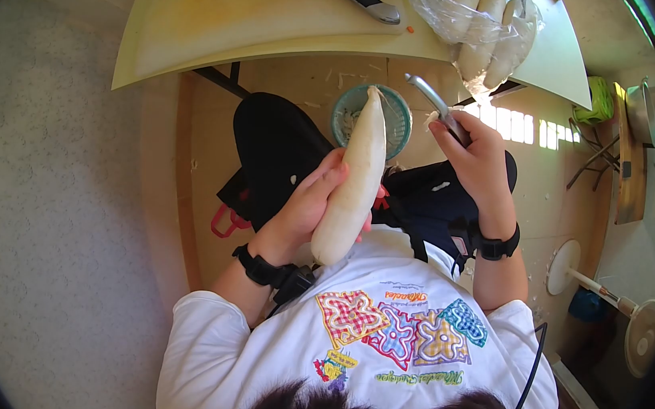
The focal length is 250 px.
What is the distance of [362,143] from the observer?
26.5 centimetres

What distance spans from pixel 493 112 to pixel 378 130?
1.097 meters

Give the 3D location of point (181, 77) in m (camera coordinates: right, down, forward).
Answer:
(-0.669, -0.579, 0.874)

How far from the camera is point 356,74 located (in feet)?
3.117

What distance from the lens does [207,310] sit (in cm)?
25.1

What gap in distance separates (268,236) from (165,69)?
31.0 centimetres

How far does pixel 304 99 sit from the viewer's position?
987mm

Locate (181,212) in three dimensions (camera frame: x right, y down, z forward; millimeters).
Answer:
(-671, 44, 987)

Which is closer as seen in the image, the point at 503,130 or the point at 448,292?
the point at 448,292

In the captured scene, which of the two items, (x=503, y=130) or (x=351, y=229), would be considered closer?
(x=351, y=229)

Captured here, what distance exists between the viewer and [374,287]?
293 millimetres

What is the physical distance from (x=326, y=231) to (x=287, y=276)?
0.095 meters

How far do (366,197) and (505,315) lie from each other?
27.3 centimetres

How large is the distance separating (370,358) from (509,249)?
8.61 inches

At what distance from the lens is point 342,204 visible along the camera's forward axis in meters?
0.273

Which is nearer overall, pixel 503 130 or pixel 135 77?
pixel 135 77

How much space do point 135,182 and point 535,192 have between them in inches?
76.21

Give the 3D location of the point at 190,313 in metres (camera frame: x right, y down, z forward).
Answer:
(-0.161, 0.134, 0.240)

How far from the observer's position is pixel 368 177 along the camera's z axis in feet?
0.863

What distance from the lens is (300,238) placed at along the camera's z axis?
31.0 centimetres

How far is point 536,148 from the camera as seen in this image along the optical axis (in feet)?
3.215
